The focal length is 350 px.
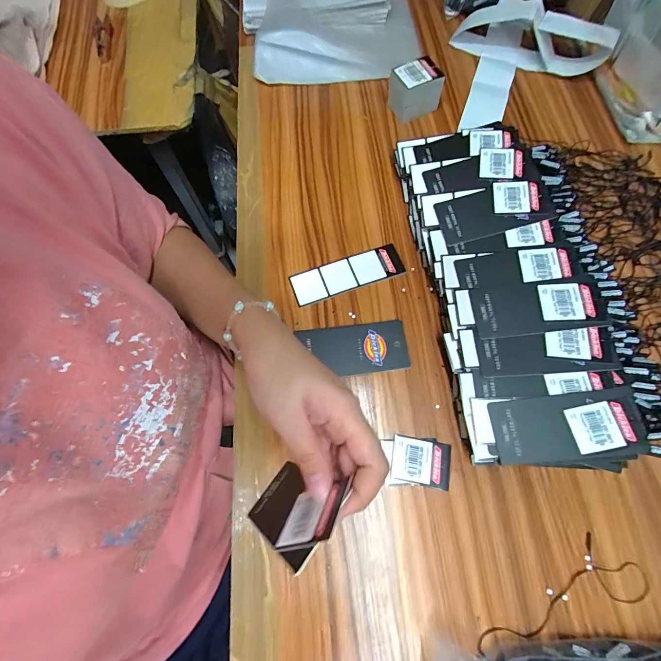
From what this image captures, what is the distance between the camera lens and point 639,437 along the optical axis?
0.287 metres

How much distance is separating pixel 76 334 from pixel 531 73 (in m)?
0.608

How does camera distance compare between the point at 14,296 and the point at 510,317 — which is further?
the point at 510,317

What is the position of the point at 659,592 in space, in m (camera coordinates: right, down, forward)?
(0.253, 0.200, 0.293)

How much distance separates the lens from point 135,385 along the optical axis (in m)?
0.223

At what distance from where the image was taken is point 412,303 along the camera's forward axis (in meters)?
0.367

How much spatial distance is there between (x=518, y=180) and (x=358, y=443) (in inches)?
12.56

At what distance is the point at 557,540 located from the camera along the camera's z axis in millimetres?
304

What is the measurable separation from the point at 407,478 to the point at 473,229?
0.804 ft

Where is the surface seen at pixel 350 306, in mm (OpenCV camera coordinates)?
(21, -26, 364)

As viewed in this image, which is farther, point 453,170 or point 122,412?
point 453,170

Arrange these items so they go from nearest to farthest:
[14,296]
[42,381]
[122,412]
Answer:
[14,296], [42,381], [122,412]

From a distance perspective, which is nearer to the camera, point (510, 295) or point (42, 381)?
point (42, 381)

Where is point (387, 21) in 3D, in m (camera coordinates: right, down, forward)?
(0.084, -0.451, 0.498)

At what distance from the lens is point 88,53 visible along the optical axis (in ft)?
1.631

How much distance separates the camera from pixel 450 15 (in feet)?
1.689

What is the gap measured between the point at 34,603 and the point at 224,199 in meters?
0.636

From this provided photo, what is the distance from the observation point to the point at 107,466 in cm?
22.1

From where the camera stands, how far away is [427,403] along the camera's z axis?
33.5 centimetres

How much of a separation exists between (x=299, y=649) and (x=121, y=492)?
18.4 centimetres

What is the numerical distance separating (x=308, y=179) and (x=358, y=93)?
0.524ft

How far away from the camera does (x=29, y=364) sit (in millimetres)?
174

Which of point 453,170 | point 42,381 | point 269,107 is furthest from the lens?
point 269,107
